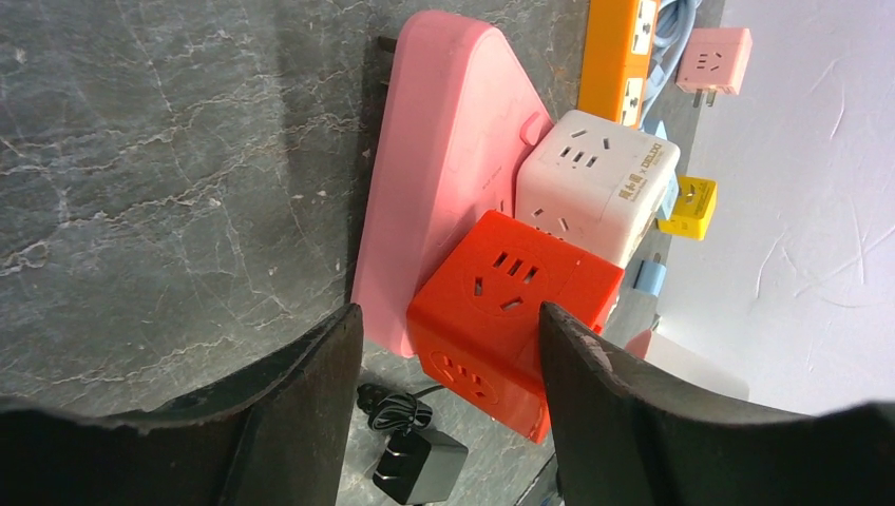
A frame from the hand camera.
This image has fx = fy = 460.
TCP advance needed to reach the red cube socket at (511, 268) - 2 centimetres
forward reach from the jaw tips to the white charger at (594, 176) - 7 centimetres
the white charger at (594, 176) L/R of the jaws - right
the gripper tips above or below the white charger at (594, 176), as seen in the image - below
